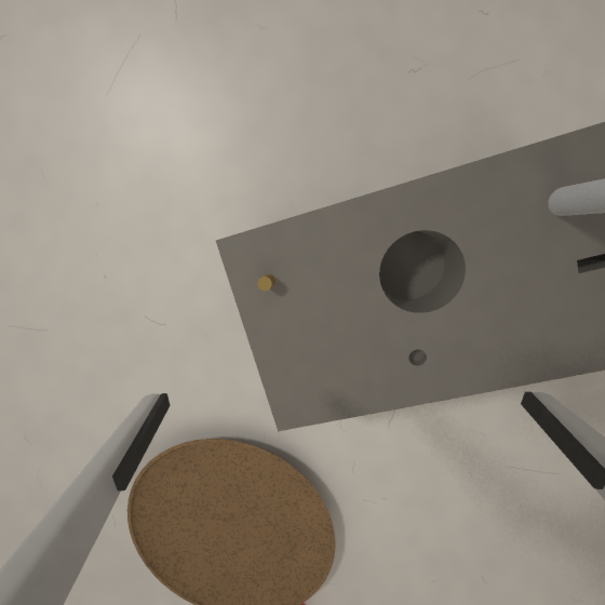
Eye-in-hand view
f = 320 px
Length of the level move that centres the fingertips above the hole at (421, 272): 1.5 inches
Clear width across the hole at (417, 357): 0.3 inches
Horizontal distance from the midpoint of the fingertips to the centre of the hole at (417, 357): 1.3 inches
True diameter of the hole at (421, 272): 1.3 inches
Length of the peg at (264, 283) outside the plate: 0.3 inches
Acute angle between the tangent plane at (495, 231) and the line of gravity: 90 deg
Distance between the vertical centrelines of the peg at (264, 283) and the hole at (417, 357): 2.7 inches
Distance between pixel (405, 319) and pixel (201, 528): 9.5 inches
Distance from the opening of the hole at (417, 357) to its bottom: 0.2 inches
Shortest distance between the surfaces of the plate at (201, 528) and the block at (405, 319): 2.3 inches
